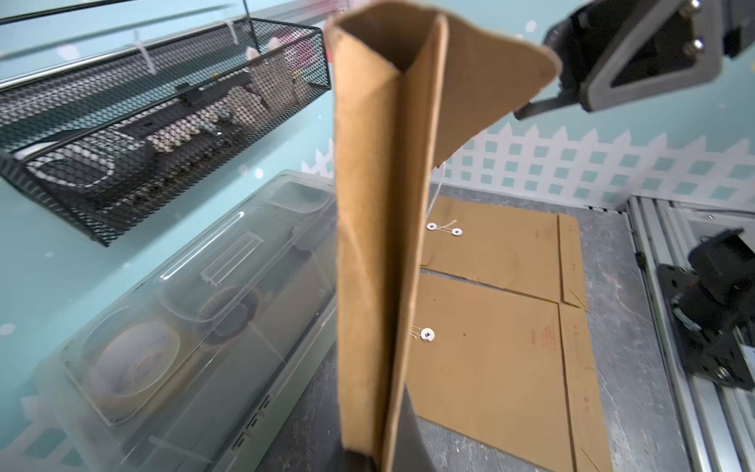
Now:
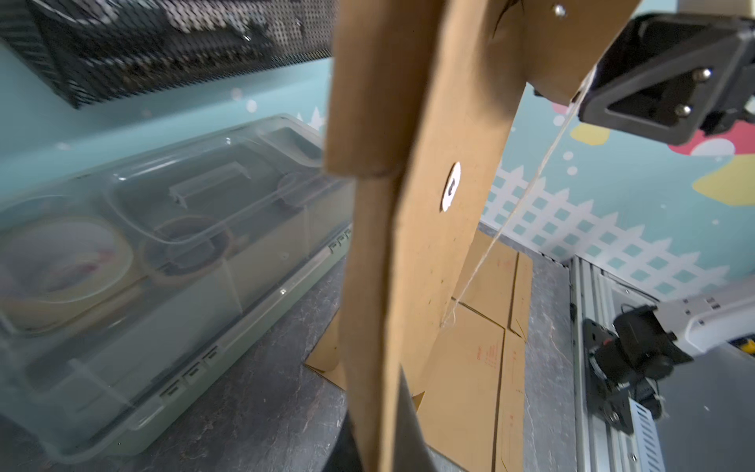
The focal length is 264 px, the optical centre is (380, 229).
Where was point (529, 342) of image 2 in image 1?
[592, 310]
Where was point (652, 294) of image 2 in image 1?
[747, 209]
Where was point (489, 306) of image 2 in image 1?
[535, 283]
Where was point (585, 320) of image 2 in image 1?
[659, 266]
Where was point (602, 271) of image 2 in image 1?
[671, 203]
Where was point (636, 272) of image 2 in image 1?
[717, 191]
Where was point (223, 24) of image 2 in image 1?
[197, 131]
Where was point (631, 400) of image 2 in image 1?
[745, 347]
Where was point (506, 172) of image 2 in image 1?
[520, 136]
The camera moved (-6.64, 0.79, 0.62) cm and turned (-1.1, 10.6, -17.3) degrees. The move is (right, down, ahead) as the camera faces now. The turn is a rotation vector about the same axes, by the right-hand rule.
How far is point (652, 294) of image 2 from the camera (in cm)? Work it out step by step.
Match in image 1: (747, 209)
Lens distortion: small
With the camera's turn undone = (747, 209) rotated by (1.1, -10.6, 17.3) degrees = (625, 291)
Shift in x = 625 - 652 = -27 px
Pixels from centre = 625 - 380 = 245 px
Depth = (focal length * move right - pixels from centre * move ahead) / shift = (264 * (-6.64) - 245 * 0.62) / (-27) = (-1752.96 - 151.9) / (-27) = -1904.86 / (-27) = 70.6 cm
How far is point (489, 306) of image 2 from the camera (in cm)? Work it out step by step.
Match in image 1: (535, 283)
Lens distortion: small
With the camera's turn undone = (535, 283) rotated by (1.1, -10.6, 17.3) degrees = (456, 307)
Shift in x = 456 - 489 = -33 px
Pixels from centre = 456 - 380 = 76 px
Depth = (focal length * move right - pixels from centre * move ahead) / shift = (264 * (-6.64) - 76 * 0.62) / (-33) = (-1752.96 - 47.12) / (-33) = -1800.08 / (-33) = 54.5 cm
